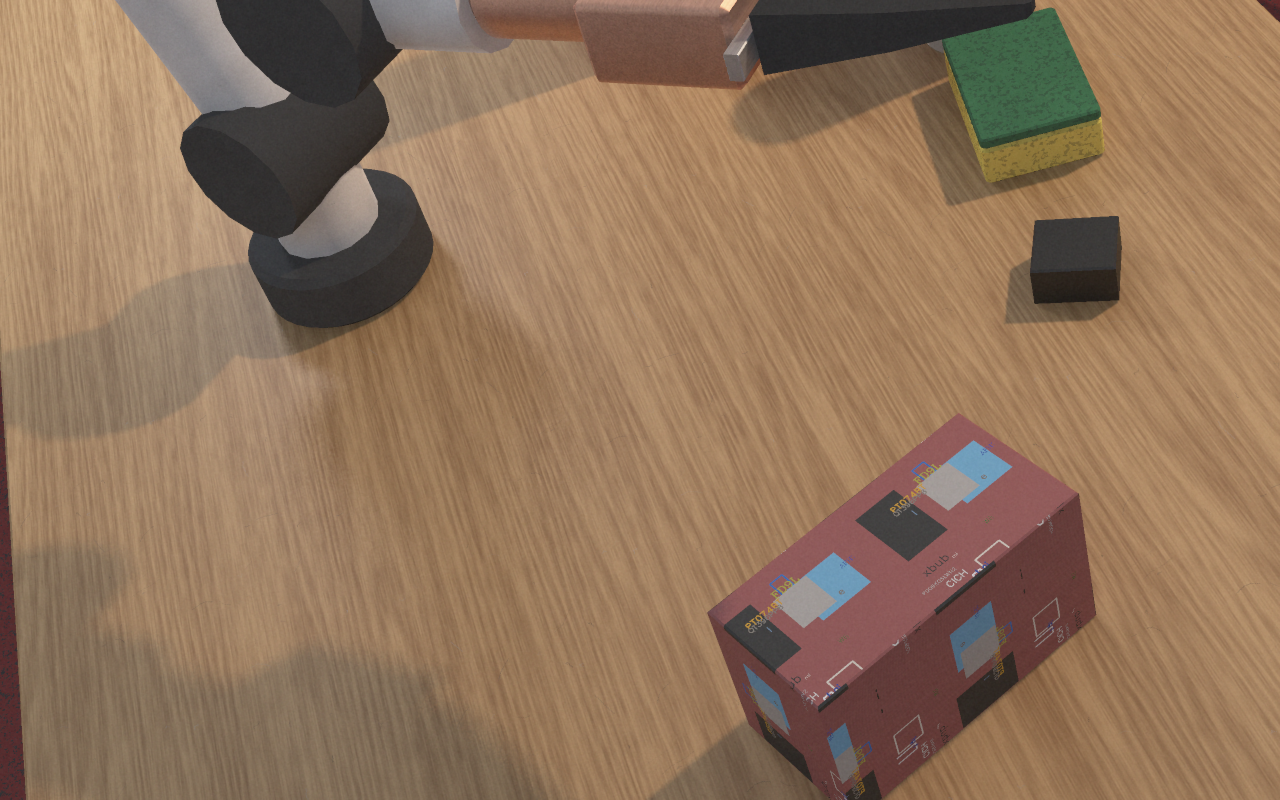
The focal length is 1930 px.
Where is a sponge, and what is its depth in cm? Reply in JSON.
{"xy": [1023, 96], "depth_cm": 94.6}
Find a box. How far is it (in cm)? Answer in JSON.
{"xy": [907, 611], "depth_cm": 69.2}
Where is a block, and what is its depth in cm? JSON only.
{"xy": [1076, 260], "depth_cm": 86.9}
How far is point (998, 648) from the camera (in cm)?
72.8
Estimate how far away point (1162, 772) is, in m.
0.708
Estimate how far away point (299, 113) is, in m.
0.934
